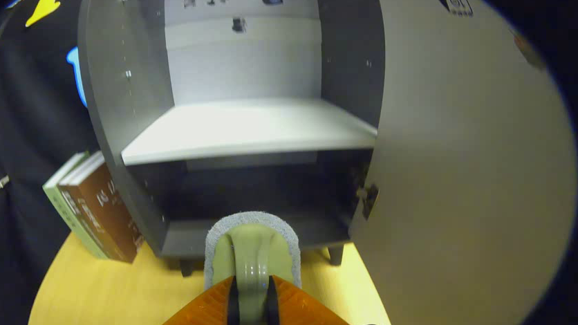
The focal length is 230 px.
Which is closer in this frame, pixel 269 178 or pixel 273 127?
pixel 273 127

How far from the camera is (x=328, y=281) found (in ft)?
1.280

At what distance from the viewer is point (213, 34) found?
0.397 metres

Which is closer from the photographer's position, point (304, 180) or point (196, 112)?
point (196, 112)

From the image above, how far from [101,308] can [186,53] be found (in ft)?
2.237

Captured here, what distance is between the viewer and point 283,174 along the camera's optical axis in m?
0.559

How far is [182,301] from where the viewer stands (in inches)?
12.97

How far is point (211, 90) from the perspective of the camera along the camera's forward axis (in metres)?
0.467

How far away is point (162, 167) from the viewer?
15.20 inches

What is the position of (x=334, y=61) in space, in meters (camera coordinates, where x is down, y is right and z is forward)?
(-0.229, 0.097, 0.401)

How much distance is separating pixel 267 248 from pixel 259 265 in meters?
0.016

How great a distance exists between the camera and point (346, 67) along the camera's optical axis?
1.177ft

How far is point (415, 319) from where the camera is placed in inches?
6.63

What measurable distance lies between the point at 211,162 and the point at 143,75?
317 mm

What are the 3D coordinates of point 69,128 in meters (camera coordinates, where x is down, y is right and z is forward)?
(-0.164, -0.698, 0.471)

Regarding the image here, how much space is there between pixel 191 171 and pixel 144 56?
0.357 m

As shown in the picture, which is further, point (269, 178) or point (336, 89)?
point (269, 178)
